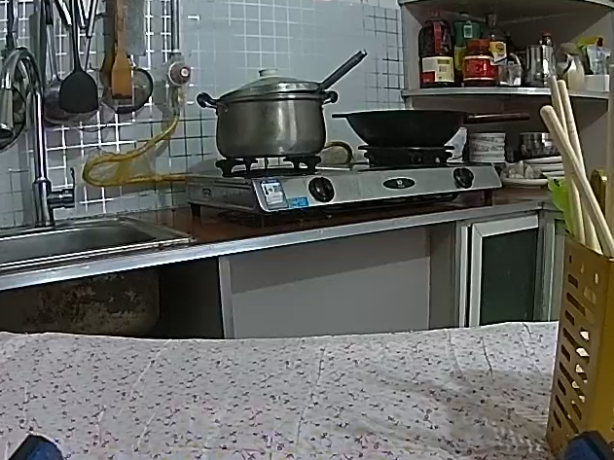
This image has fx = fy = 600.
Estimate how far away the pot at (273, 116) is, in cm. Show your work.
Actual size ~ 17.4 cm
Edges: (281, 78), (298, 157)
Size in the image = sqrt((298 - 281)**2 + (157 - 78)**2) = 81 px
Distance from the camera = focal length * actual size / size in the image = 600 * 17.4 / 81 = 128.9 cm
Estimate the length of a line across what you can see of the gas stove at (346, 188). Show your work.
Actual size ~ 76.3 cm
Edges: (186, 190), (498, 188)
Size in the image = sqrt((498 - 186)**2 + (190 - 188)**2) = 312 px
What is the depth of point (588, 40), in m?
1.78
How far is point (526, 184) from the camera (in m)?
1.81
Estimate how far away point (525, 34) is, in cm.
190.5
